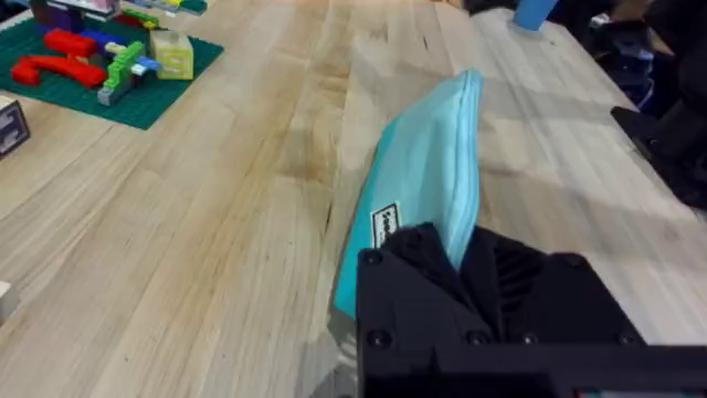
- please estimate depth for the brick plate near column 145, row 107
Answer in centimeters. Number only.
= 32.1
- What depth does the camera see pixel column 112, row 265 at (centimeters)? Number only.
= 22.1
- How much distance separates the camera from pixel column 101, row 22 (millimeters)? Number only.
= 375
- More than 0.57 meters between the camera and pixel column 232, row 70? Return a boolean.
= False
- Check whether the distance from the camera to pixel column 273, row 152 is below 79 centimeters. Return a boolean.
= True
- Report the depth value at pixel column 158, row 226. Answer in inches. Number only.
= 9.7
